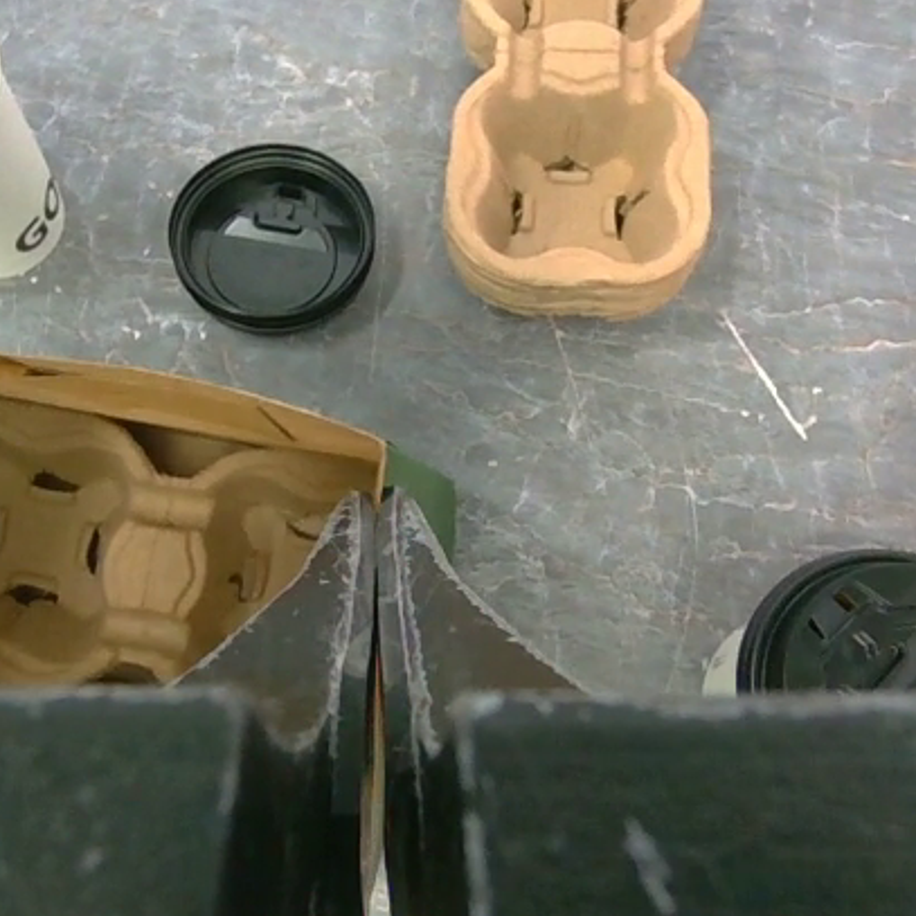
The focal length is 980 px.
Input: how wide the round black lid at (271,219) is? [cm]
Output: 9 cm
Input: please estimate depth for the round black lid at (271,219)
[cm]
Output: 45 cm
